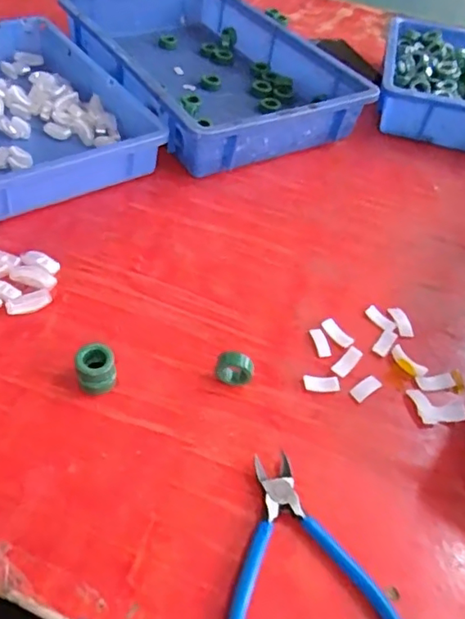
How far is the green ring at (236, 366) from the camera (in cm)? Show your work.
Edges: (214, 368), (253, 368)
Physical span: about 3.2 cm
Span in pixels = 253 - 214 = 39 px
Focal length: about 570 px
Distance from the camera = focal length * physical span / span in pixels = 570 * 3.2 / 39 = 46.8 cm
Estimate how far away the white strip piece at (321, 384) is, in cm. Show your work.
Edges: (302, 383), (339, 385)
Physical span: about 3.2 cm
Span in pixels = sqrt((339 - 302)^2 + (385 - 383)^2) = 37 px
Distance from the camera = focal length * physical span / span in pixels = 570 * 3.2 / 37 = 49.3 cm
